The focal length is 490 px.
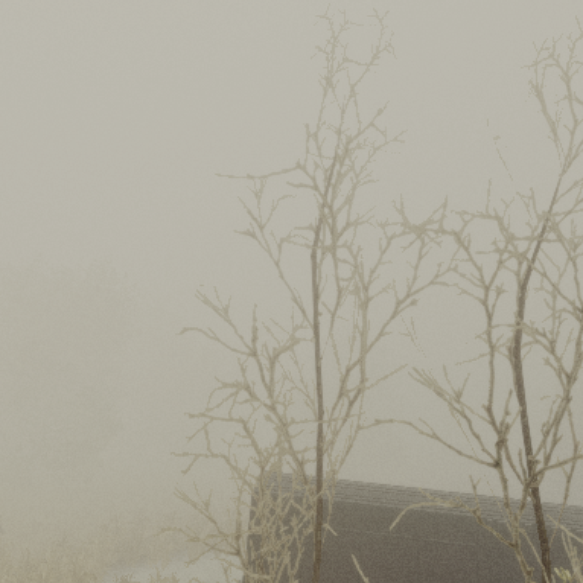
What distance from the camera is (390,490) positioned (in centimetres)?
1320

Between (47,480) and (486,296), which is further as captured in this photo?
(47,480)

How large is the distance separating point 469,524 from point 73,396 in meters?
32.7

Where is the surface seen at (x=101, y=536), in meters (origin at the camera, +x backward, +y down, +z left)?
(-21.64, 10.22, 8.03)

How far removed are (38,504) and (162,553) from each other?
42.2 ft

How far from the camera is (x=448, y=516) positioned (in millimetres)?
11889

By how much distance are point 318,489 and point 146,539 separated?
22050mm

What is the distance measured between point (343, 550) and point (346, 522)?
0.57 m

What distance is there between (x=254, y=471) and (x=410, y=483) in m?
20.2

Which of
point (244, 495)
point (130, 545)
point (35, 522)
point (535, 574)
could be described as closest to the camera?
point (535, 574)

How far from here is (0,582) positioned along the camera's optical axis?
52.8ft

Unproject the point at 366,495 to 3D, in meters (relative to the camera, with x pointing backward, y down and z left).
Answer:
(-12.63, 5.01, -1.86)

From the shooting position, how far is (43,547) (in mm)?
24116

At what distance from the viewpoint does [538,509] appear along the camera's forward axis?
16.4 ft

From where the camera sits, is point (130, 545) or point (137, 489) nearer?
point (130, 545)

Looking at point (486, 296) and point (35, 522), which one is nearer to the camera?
point (486, 296)

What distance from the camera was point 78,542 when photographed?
24055 mm

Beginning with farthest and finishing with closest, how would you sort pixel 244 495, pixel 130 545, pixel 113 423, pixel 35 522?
pixel 244 495
pixel 113 423
pixel 35 522
pixel 130 545

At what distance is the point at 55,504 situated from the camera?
3284cm
